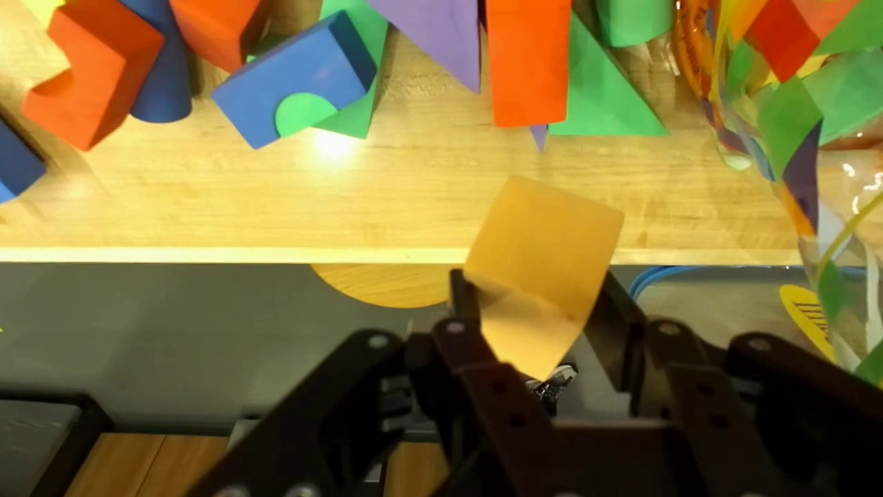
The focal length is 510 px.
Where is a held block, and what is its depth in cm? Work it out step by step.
Location: (552, 242)
Endpoints: (469, 252), (595, 302)
Size in pixels = sqrt((595 - 469)**2 + (302 - 252)**2) = 136 px
True size ~ 3.8 cm
Distance = focal length * true size / size in pixels = 510 * 3.8 / 136 = 14.2 cm
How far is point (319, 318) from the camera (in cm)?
206.1
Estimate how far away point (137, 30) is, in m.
0.276
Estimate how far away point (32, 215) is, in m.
0.434
